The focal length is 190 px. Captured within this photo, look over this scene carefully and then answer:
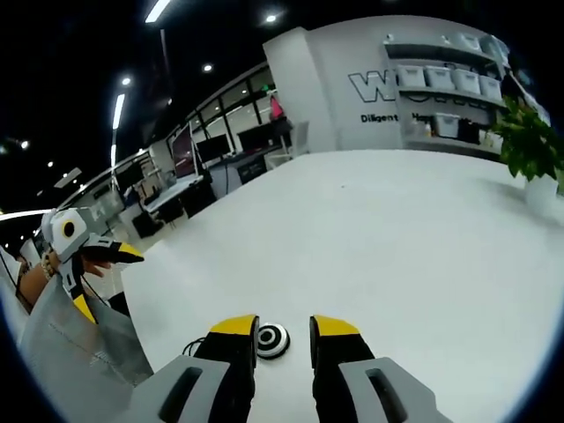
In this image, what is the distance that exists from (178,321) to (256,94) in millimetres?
4033

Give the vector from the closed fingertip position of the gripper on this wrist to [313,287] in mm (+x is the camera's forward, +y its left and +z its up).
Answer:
(111, -34, -24)

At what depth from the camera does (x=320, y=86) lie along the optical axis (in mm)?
1828

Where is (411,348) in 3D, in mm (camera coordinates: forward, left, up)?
(120, -125, -123)

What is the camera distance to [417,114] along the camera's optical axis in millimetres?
1559

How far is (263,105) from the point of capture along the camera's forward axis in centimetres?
320.1

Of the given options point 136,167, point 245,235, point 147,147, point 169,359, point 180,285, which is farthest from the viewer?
point 147,147

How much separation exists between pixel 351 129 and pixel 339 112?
4.295ft

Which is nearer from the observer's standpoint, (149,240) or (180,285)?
(180,285)

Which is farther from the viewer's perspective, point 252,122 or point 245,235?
point 252,122

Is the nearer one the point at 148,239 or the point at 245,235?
the point at 245,235

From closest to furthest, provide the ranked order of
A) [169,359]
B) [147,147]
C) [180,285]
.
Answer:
[169,359]
[180,285]
[147,147]

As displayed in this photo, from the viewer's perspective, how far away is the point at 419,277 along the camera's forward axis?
0.191 metres

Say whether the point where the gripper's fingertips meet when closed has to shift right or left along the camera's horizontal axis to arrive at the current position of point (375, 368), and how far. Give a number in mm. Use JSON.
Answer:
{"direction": "right", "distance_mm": 27}

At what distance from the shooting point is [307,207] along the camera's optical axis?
453 millimetres

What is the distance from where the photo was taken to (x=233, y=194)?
74.6cm

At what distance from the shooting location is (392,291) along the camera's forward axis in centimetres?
19.0

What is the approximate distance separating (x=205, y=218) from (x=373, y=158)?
744 mm

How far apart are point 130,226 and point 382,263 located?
4.097 metres

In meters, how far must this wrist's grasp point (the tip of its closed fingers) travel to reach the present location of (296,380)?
0.089

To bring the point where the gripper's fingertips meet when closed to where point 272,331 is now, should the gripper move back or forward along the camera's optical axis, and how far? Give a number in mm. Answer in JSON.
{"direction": "forward", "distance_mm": 43}

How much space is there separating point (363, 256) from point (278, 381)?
20.4 cm

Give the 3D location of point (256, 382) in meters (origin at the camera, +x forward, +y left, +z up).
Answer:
(0.135, 0.028, -0.160)

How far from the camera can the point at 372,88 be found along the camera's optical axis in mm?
1675

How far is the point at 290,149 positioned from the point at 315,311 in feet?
7.500

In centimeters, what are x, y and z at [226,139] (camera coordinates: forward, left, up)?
(267.2, 92.4, 134.4)

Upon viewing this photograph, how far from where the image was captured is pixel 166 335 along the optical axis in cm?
20.1
